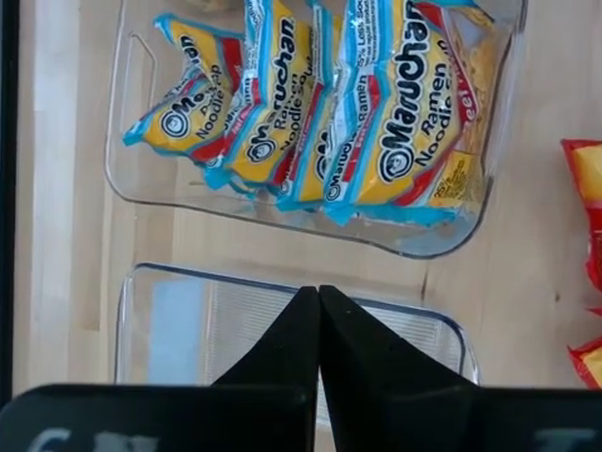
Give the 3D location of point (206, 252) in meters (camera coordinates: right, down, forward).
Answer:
(-0.092, 0.026, 0.386)

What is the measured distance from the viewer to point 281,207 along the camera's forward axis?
0.916ft

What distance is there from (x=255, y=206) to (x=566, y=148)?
0.769 feet

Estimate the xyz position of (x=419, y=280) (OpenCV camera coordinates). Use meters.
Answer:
(0.091, 0.042, 0.320)

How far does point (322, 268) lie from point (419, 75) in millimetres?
183

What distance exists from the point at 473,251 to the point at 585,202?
2.94 inches

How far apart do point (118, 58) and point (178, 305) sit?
26.6 cm

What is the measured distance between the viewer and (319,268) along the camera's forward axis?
0.35 metres

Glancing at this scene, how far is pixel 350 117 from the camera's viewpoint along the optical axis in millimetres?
232

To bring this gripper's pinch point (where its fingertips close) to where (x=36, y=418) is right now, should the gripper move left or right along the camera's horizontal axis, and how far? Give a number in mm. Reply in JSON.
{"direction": "left", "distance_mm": 27}

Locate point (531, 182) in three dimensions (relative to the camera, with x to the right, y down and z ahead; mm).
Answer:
(160, -30, 292)

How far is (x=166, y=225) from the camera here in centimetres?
40.2

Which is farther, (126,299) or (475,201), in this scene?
(126,299)

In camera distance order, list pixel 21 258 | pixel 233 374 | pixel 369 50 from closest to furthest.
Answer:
pixel 233 374 → pixel 369 50 → pixel 21 258

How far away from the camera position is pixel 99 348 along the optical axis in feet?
1.43

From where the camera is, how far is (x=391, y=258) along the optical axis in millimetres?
326

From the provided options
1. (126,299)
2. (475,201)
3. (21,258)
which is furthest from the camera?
(21,258)

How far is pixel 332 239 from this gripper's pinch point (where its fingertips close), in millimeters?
235

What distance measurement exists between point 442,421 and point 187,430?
0.03 m

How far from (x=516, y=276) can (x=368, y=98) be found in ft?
0.57

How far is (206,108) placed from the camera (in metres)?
0.29

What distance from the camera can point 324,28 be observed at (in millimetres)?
258

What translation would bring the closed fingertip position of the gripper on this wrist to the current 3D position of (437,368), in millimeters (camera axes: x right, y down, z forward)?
(18, 2, -45)

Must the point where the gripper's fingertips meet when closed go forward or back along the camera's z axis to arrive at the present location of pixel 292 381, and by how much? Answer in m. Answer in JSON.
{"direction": "back", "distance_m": 0.051}

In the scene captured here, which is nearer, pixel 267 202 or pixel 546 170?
pixel 546 170

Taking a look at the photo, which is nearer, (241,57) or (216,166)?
(216,166)

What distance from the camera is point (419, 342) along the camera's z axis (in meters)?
0.32
